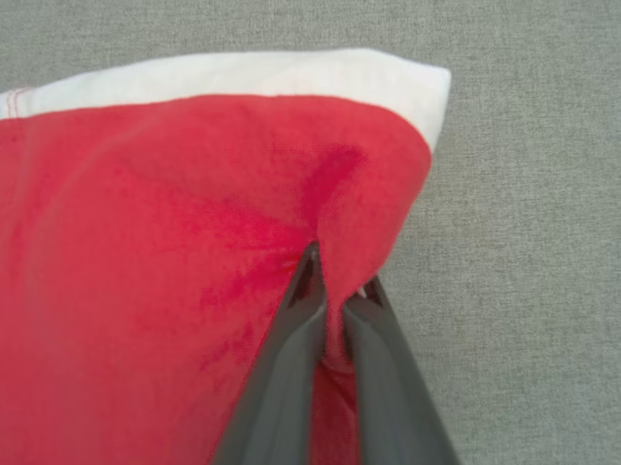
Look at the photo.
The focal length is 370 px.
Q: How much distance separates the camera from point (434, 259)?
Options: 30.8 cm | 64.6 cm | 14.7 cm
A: 14.7 cm
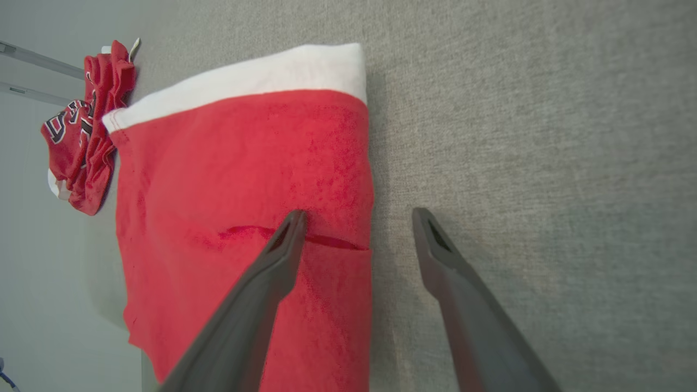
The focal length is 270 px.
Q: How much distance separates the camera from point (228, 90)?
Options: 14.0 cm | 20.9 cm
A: 14.0 cm
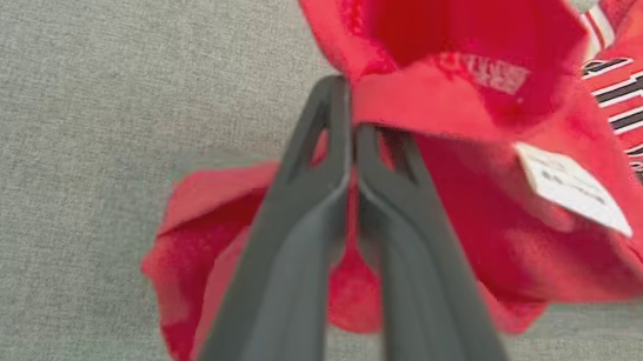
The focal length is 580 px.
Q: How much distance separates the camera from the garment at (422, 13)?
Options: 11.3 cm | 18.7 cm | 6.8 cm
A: 11.3 cm
